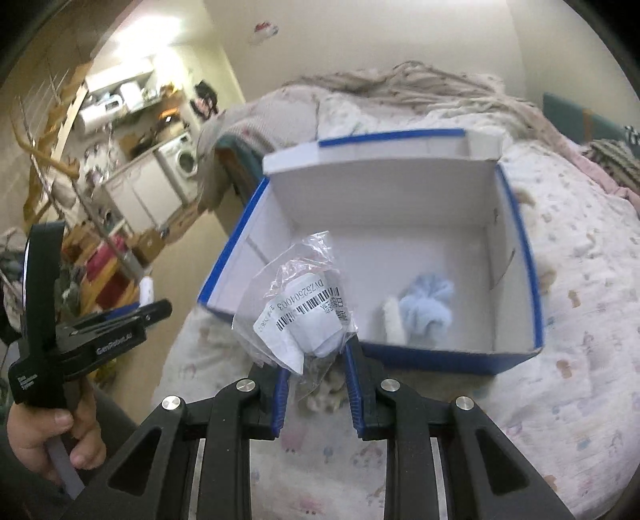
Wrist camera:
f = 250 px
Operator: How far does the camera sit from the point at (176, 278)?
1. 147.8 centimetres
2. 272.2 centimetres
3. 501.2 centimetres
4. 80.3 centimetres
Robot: 1
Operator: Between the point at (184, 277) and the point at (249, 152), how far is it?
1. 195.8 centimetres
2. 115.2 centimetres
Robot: 2
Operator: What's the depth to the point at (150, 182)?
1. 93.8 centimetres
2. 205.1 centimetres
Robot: 2
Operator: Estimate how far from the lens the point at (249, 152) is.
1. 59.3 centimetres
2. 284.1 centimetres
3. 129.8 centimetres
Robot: 1
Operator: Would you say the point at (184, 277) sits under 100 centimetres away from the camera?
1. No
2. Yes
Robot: 1
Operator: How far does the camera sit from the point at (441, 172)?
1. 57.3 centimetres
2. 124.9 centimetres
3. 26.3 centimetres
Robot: 3
